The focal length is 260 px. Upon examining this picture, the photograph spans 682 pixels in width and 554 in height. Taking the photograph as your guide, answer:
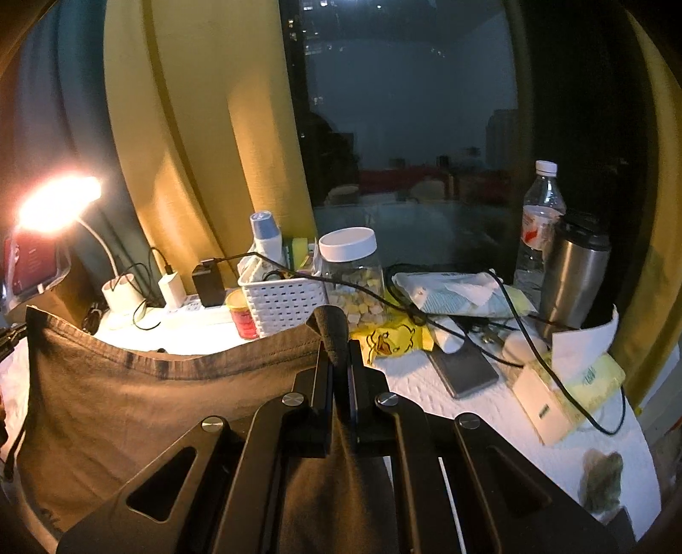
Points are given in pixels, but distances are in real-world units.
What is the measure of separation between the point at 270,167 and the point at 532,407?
1.296ft

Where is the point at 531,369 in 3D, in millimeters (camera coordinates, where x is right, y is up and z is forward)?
(190, -90, 195)

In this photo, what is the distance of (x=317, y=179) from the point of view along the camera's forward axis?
505mm

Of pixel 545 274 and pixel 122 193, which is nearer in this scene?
pixel 545 274

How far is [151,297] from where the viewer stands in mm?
465

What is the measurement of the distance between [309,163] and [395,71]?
27.3cm

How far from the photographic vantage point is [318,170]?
0.49 m

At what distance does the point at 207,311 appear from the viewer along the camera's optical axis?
15.73 inches

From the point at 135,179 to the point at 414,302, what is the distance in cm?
45.9

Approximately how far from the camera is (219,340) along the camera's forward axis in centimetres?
37.2

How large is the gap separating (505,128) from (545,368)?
59.2 centimetres

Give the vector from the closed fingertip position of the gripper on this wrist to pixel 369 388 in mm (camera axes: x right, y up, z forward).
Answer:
(10, -2, -44)

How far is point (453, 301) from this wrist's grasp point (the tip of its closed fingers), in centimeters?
18.7

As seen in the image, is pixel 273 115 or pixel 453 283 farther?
pixel 453 283

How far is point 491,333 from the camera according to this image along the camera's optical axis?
302 mm

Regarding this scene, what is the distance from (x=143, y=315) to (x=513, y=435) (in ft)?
2.10

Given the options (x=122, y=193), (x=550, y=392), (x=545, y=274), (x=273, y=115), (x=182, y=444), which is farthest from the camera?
(x=122, y=193)

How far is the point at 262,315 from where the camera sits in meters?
0.31

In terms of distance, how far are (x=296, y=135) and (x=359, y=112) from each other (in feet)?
0.82

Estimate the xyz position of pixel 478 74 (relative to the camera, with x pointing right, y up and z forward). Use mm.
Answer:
(326, 476, 408)

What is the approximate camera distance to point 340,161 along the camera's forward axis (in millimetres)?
491

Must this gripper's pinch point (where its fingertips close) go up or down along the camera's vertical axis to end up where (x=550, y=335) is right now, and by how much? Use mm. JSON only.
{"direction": "down", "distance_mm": 38}

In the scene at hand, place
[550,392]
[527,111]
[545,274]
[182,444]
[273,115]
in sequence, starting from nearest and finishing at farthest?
[182,444], [550,392], [273,115], [545,274], [527,111]

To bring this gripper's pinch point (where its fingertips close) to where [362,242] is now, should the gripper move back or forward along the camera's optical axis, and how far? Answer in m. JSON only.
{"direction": "forward", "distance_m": 0.149}

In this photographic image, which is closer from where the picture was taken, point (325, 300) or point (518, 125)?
point (325, 300)

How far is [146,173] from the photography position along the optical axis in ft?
1.00

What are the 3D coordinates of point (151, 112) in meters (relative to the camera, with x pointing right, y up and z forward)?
(-0.260, 0.231, 0.240)
